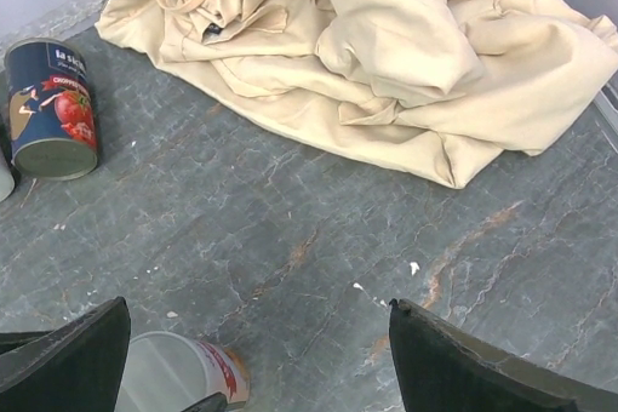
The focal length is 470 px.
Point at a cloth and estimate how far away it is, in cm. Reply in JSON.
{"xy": [423, 73], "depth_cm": 31.4}
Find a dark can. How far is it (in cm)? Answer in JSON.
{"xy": [51, 114], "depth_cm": 40.9}
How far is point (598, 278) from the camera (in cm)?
35.4
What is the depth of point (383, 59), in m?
0.327
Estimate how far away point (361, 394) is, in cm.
36.8
